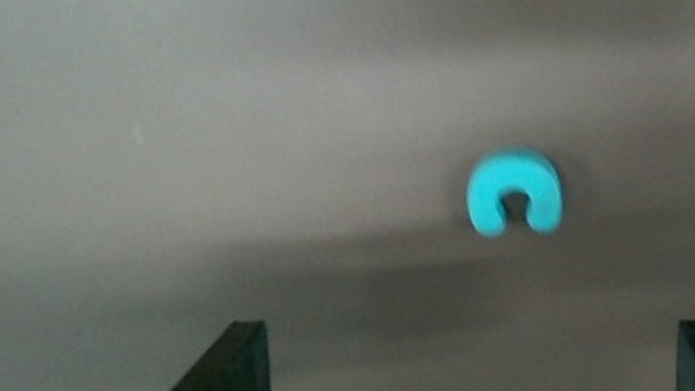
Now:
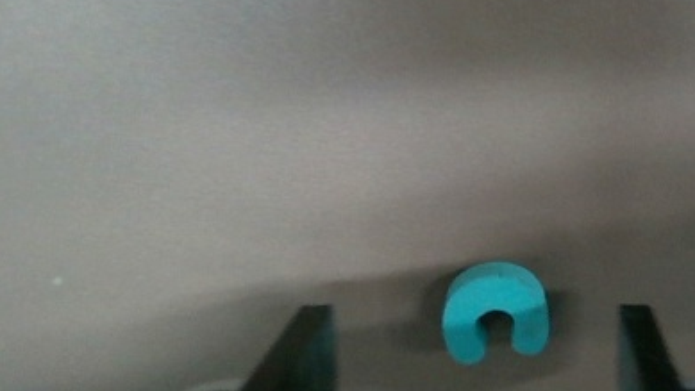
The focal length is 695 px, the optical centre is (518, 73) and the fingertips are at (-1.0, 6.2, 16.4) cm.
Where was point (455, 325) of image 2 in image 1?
[479, 201]
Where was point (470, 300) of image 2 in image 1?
[492, 180]
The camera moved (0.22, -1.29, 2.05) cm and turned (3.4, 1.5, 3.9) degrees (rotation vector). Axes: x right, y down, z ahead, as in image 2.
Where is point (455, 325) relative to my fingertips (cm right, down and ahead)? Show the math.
In image 1: (479, 201)
Lens distortion: small
Corrected for the turn = (479, 201) rotated by (-3.4, -1.5, -3.9) degrees = (470, 247)
Disparity in y = 247 - 325 = -78 px
Pixels from centre = 247 - 73 = 174 px
Depth = (focal length · move down - pixels from centre · move ahead) / disparity = (695 · (-1.29) - 174 · 2.05) / (-78) = (-896.55 - 356.7) / (-78) = -1253.25 / (-78) = 16.1 cm
Right of the camera = (x - centre x) · depth / focal length = (455 - 518) · 16.1 / 695 = -1.5 cm
Down from the camera = (y - centre y) · depth / focal length = (325 - 73) · 16.1 / 695 = 5.8 cm
Offset = (right, down, depth) - fingertips = (-1.5, 5.8, 16.1) - (-1.0, 6.2, 16.4) = (-0.5, -0.4, -0.3) cm
Between the fingers? yes
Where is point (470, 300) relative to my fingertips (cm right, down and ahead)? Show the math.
In image 1: (492, 180)
Lens distortion: small
Corrected for the turn = (492, 180) rotated by (-3.4, -1.5, -3.9) degrees = (482, 225)
Disparity in y = 225 - 300 = -75 px
Pixels from centre = 225 - 73 = 152 px
Depth = (focal length · move down - pixels from centre · move ahead) / disparity = (695 · (-1.29) - 152 · 2.05) / (-75) = (-896.55 - 311.6) / (-75) = -1208.15 / (-75) = 16.1 cm
Right of the camera = (x - centre x) · depth / focal length = (470 - 518) · 16.1 / 695 = -1.1 cm
Down from the camera = (y - centre y) · depth / focal length = (300 - 73) · 16.1 / 695 = 5.3 cm
Offset = (right, down, depth) - fingertips = (-1.1, 5.3, 16.1) - (-1.0, 6.2, 16.4) = (-0.1, -0.9, -0.3) cm
Between the fingers? yes
